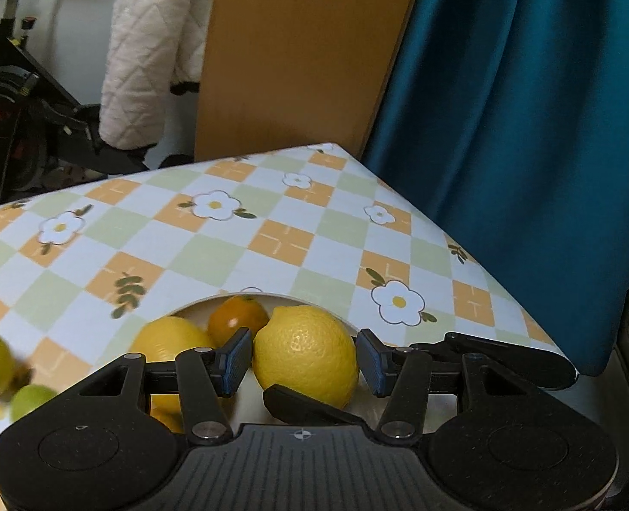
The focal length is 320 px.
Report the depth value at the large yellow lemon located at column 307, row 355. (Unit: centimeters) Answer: Roughly 14.2 cm.
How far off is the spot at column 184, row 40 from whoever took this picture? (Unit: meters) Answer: Roughly 0.523 m.
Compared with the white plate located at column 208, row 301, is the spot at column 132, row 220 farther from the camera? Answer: Yes.
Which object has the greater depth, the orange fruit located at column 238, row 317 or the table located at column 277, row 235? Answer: The table.
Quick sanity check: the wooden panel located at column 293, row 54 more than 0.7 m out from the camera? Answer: No.
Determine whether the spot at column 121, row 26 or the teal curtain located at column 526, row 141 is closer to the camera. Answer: The teal curtain located at column 526, row 141.
